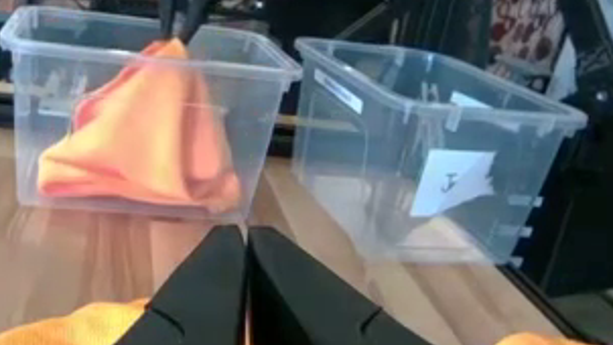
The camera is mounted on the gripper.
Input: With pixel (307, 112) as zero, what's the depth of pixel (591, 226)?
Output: 1990 mm
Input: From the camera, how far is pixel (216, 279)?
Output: 82 mm
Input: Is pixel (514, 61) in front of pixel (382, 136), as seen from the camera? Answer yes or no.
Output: No
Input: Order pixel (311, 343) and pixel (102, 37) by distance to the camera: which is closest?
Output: Pixel (311, 343)
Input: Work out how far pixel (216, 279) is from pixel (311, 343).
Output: 18 mm
